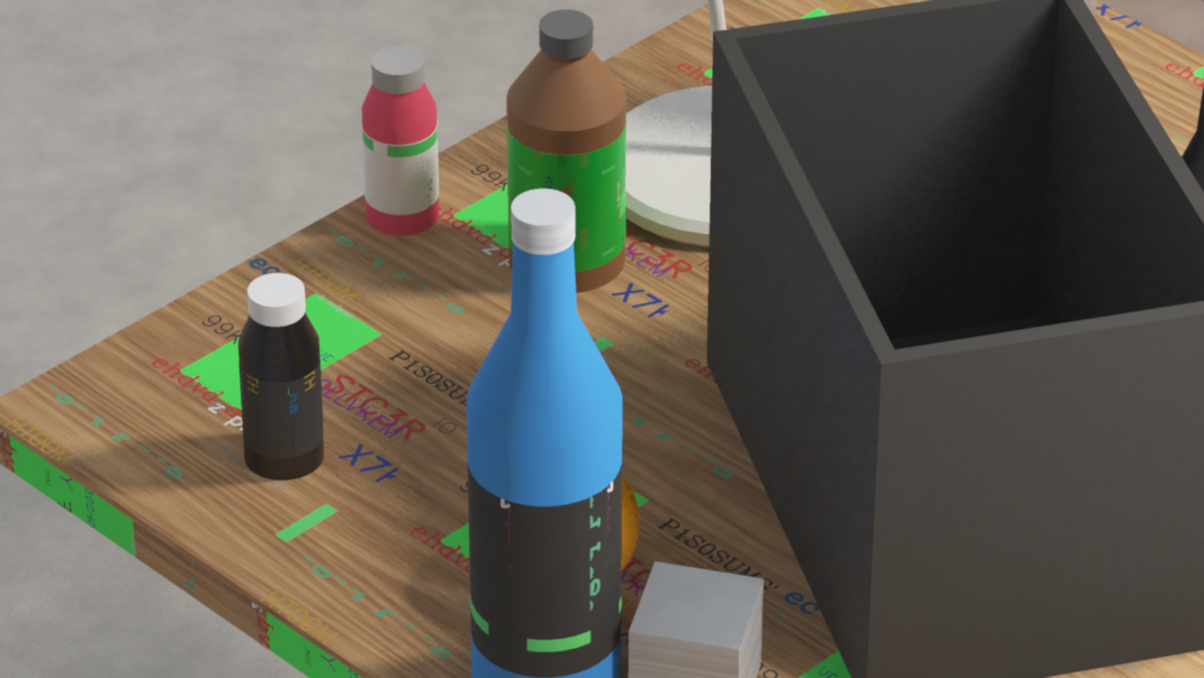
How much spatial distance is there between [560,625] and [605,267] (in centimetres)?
38.9

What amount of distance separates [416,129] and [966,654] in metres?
0.50

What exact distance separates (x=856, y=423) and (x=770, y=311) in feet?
0.50

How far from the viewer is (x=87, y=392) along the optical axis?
102.40 inches

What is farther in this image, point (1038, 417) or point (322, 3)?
point (322, 3)

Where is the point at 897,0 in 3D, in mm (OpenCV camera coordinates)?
(183, -210, 2920)

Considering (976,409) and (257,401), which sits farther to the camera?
(257,401)

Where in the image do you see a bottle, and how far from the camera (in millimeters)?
[280,381], 2499 millimeters

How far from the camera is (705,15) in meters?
2.91

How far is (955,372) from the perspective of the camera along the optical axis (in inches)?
89.56

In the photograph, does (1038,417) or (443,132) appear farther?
(443,132)

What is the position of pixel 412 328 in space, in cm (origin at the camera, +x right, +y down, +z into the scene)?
(-10.7, -0.6, 264.9)

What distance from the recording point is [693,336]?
2643mm

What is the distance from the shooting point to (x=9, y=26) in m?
4.25

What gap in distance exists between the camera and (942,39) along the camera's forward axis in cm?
252.1

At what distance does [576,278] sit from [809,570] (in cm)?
28.6

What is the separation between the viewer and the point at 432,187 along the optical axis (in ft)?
8.89

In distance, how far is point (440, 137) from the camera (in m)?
4.11
